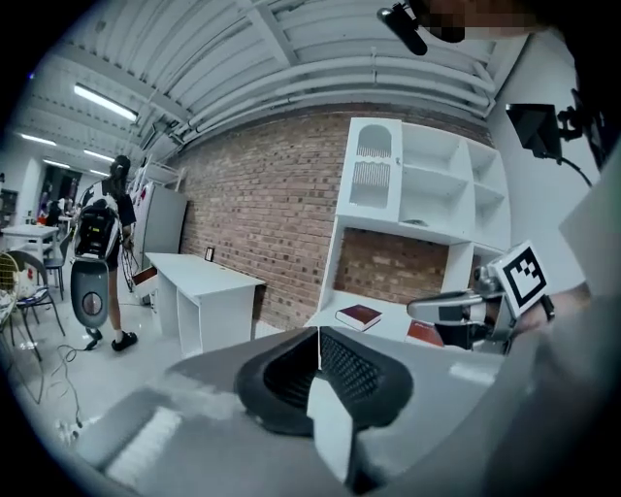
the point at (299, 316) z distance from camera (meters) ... 1.087
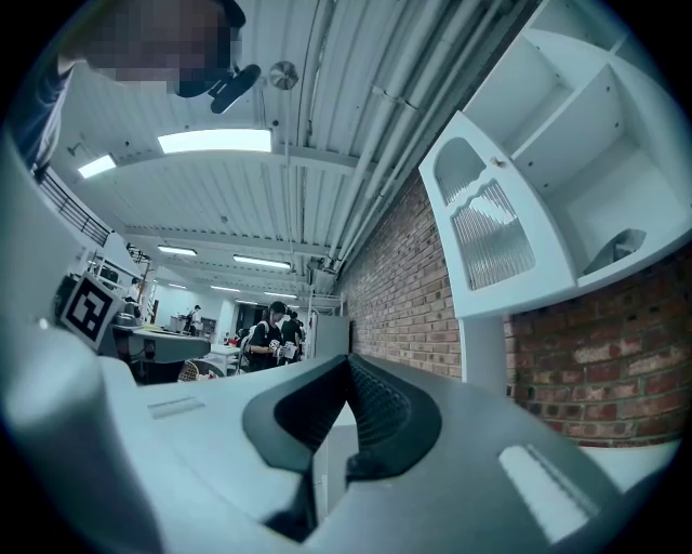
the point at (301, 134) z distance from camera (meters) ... 1.178
